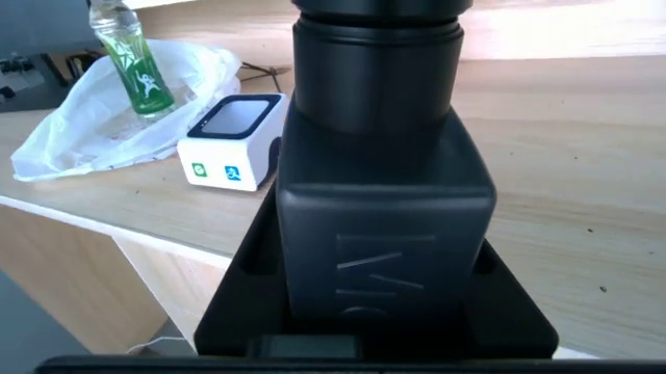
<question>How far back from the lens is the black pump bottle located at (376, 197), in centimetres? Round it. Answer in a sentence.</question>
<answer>The camera is separated from the black pump bottle located at (376, 197) by 6cm.</answer>
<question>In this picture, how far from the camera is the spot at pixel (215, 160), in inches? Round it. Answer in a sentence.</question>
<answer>The distance between the lens and the spot at pixel (215, 160) is 14in.</answer>
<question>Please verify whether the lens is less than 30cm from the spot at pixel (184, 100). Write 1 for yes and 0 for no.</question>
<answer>0</answer>
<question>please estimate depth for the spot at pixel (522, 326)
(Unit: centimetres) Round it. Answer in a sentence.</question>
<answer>The spot at pixel (522, 326) has a depth from the camera of 7cm.</answer>
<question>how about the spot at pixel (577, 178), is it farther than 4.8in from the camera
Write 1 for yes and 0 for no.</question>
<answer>1</answer>
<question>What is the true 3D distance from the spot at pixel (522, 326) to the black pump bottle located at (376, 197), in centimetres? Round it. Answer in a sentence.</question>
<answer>The straight-line distance between the spot at pixel (522, 326) and the black pump bottle located at (376, 197) is 4cm.</answer>
